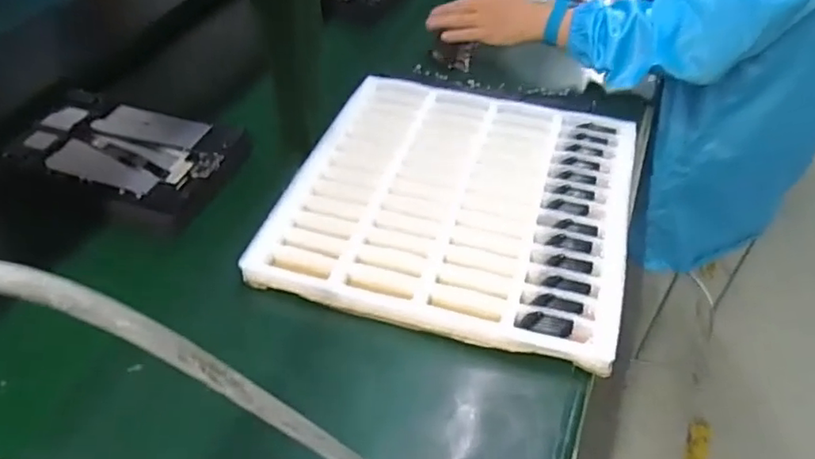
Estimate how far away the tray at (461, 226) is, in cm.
63.2
